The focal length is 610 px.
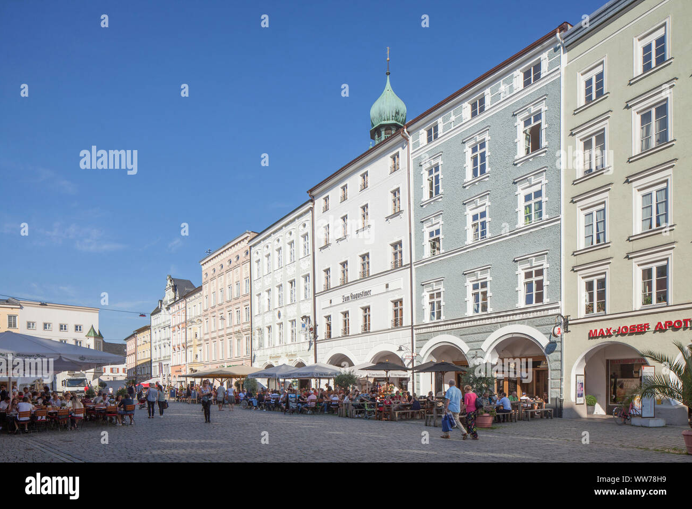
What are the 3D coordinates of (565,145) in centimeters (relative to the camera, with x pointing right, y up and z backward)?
(935, 465, -2615)

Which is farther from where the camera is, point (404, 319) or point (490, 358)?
point (404, 319)

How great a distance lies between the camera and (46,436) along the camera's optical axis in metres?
19.9

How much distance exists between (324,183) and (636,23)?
25436mm

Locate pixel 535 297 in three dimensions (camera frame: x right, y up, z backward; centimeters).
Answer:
(836, -188, -2699)

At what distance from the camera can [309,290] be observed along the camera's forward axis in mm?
46935

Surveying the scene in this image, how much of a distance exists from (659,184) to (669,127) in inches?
80.8

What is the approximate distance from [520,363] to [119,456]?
803 inches

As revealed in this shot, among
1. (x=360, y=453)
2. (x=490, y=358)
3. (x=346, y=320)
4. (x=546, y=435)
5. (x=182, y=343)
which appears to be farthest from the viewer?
(x=182, y=343)

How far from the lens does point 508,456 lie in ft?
43.9

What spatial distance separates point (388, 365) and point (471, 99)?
46.9 ft

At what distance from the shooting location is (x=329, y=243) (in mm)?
44250

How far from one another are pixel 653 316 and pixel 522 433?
7.00m

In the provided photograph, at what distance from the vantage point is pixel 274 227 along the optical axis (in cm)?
5303

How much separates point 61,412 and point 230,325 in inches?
1596

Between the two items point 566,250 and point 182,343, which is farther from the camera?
point 182,343

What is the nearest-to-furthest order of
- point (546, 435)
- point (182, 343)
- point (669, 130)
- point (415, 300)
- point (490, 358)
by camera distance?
point (546, 435), point (669, 130), point (490, 358), point (415, 300), point (182, 343)

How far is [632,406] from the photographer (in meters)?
21.0

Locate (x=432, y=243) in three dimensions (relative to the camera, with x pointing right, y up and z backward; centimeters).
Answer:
(478, 62, -3385)

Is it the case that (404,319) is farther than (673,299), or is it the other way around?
(404,319)

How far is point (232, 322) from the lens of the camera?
203 ft

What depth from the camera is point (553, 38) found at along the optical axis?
26.6 metres
